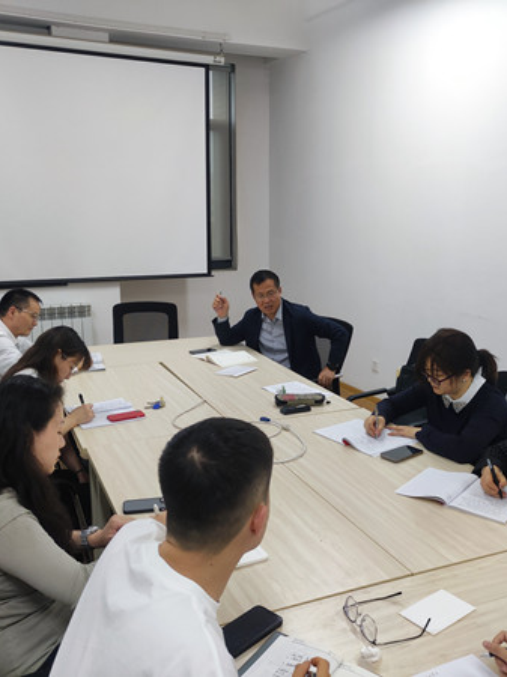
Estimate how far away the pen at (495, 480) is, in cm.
212.9
